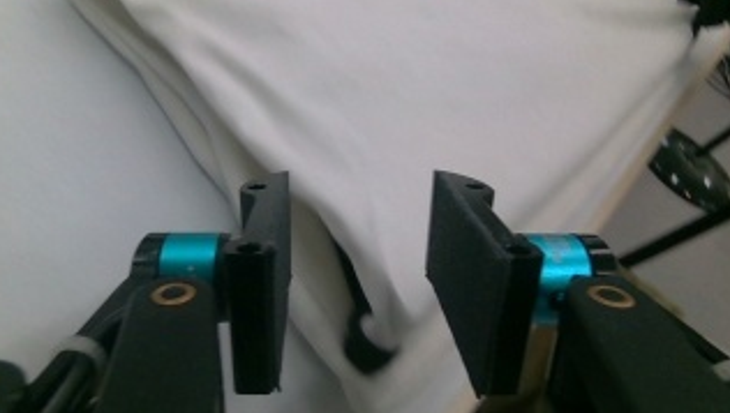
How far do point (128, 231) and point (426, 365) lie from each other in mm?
84

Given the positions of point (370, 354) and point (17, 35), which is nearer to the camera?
point (370, 354)

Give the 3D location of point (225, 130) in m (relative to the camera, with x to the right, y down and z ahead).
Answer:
(-0.042, -0.023, 0.146)

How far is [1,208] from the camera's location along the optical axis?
114 mm

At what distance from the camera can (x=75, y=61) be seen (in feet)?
0.49

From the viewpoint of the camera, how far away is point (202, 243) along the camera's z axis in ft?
0.26

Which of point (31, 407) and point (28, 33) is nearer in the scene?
point (31, 407)

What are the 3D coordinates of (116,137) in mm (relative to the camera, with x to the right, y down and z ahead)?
(-72, -20, 140)

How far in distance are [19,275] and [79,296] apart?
14 mm

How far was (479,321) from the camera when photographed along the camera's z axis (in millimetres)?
85

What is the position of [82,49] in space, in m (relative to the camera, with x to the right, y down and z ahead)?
(-0.091, -0.050, 0.152)

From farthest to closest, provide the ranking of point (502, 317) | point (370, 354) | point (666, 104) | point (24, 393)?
point (666, 104), point (370, 354), point (502, 317), point (24, 393)

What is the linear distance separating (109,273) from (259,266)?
6.4cm

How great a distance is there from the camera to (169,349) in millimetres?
58

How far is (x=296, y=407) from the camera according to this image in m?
0.12

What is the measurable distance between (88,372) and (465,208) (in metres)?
0.06

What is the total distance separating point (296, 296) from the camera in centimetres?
12.3

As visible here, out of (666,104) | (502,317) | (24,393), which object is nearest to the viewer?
(24,393)

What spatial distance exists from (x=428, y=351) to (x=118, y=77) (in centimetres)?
12.5

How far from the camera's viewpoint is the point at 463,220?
9.1 cm

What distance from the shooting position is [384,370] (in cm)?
11.8

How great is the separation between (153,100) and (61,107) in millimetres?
27

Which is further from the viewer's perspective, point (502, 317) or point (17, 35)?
point (17, 35)
